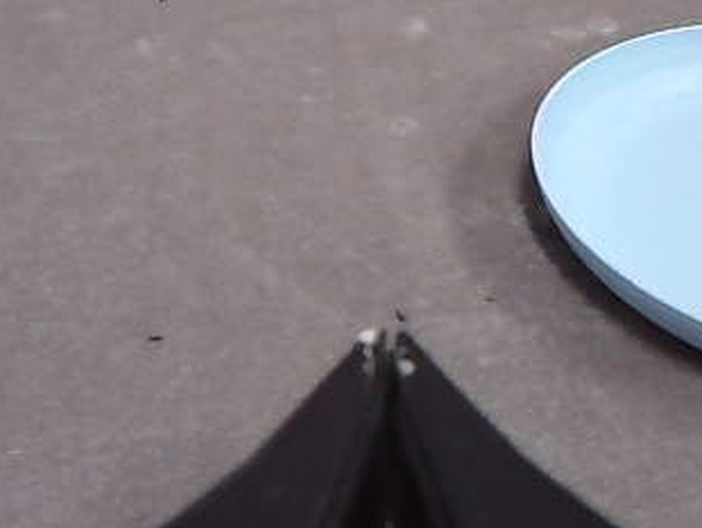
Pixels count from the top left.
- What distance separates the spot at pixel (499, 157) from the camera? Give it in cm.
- approx. 38.2 centimeters
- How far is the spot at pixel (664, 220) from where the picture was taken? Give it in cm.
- approx. 33.9 centimeters
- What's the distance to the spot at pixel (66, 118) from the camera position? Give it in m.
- approx. 0.406 meters
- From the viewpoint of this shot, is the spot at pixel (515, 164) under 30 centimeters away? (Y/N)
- N
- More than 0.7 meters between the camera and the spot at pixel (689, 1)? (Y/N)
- N
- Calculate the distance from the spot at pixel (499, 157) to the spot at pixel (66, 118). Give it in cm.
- approx. 17.0 centimeters
